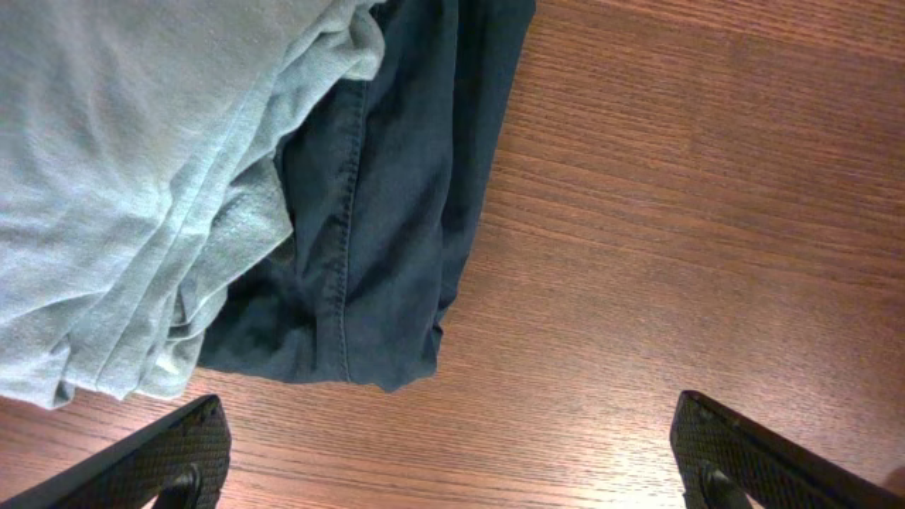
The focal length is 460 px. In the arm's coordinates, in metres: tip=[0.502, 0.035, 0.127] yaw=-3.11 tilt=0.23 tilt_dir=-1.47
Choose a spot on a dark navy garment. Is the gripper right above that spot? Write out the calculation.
Dark navy garment: at (331, 313)
Where the gripper would land: (456, 275)
Offset right in the picture ≈ -0.050 m
Offset up in the picture ≈ -0.009 m
Picture right, in the arm's axes = (cos(yaw), sin(yaw)) = (cos(-3.11), sin(-3.11)) = (-1.000, -0.032)
Picture up, in the arm's axes = (-sin(yaw), cos(yaw)) = (0.032, -1.000)
Move = offset right × picture right + offset up × picture up = -0.050 × (-1.000, -0.032) + (-0.009) × (0.032, -1.000) = (0.050, 0.011) m
New position = tip + move = (0.502, 0.035) + (0.050, 0.011) = (0.552, 0.046) m
Distance to move = √(0.050² + 0.011²) = 0.051 m
Lined up (within 0.02 m)? 0.051 ≥ 0.02, so no
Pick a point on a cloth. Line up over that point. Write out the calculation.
Cloth: at (156, 96)
Where the gripper would land: (456, 275)
Offset right in the picture ≈ -0.080 m
Offset up in the picture ≈ 0.068 m
Picture right, in the arm's axes = (cos(yaw), sin(yaw)) = (cos(-3.11), sin(-3.11)) = (-1.000, -0.032)
Picture up, in the arm's axes = (-sin(yaw), cos(yaw)) = (0.032, -1.000)
Move = offset right × picture right + offset up × picture up = -0.080 × (-1.000, -0.032) + 0.068 × (0.032, -1.000) = (0.082, -0.065) m
New position = tip + move = (0.502, 0.035) + (0.082, -0.065) = (0.584, -0.030) m
Distance to move = √(0.082² + (-0.065)²) = 0.105 m
Lined up to begin with (within 0.02 m)? 0.105 ≥ 0.02, so no
